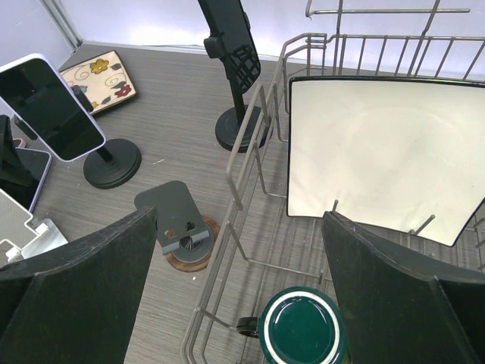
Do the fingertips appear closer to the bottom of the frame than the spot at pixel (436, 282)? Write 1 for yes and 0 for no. 0
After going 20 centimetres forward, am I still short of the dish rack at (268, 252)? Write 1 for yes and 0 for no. 0
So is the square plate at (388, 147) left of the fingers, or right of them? right
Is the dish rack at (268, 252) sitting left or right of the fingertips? right
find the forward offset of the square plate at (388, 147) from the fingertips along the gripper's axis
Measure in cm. 13.9
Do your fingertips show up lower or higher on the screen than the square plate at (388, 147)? lower
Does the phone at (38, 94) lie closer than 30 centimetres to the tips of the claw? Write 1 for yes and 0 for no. 0
